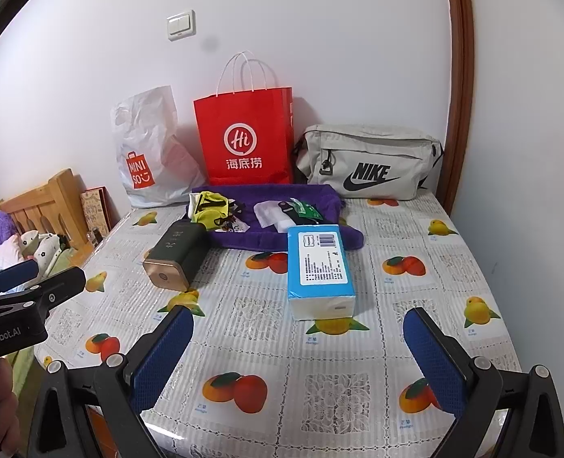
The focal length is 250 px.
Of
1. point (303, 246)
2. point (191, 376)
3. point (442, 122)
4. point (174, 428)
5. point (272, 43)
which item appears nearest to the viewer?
point (174, 428)

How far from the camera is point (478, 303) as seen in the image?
0.31m

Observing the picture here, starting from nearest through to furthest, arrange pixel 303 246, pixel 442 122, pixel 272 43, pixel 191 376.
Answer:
1. pixel 191 376
2. pixel 303 246
3. pixel 272 43
4. pixel 442 122

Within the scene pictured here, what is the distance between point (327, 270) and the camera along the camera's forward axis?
343 mm

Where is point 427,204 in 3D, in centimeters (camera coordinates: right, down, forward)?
(38.6, -7.0, 58.4)

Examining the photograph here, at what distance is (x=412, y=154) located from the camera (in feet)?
1.81

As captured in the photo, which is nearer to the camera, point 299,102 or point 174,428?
point 174,428

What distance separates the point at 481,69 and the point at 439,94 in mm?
167

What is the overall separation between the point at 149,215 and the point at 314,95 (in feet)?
1.86

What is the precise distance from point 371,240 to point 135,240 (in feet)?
1.80

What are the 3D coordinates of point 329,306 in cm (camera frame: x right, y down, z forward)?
(6.3, 10.4, 32.0)

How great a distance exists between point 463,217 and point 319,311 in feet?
2.00

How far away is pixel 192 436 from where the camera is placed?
0.670ft

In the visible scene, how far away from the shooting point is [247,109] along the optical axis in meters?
0.54

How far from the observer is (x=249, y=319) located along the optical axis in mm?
351

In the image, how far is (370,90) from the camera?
1.940 ft

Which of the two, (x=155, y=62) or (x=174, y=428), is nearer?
(x=174, y=428)

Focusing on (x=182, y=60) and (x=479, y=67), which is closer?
(x=479, y=67)

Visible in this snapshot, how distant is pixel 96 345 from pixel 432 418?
509mm

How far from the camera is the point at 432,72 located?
0.52 m

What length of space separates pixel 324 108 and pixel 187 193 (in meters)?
0.45

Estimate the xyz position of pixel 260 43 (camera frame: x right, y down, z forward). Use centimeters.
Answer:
(-6.8, -50.9, 54.6)

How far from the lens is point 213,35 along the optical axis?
53.4cm
